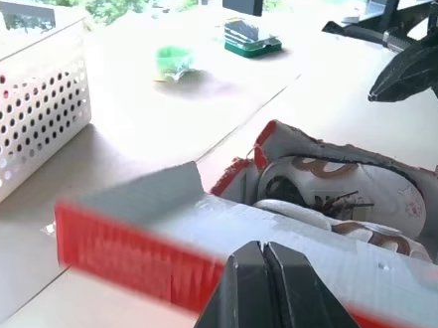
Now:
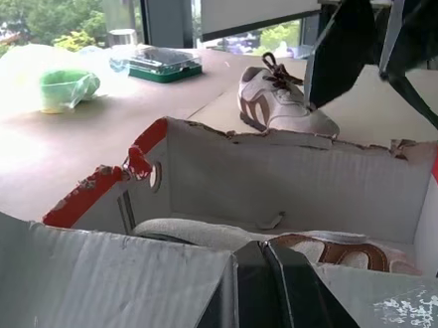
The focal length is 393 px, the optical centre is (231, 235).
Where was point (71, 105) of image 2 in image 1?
[175, 77]
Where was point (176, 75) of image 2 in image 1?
[259, 50]
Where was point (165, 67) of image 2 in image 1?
[250, 42]
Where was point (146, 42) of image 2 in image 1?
[231, 6]
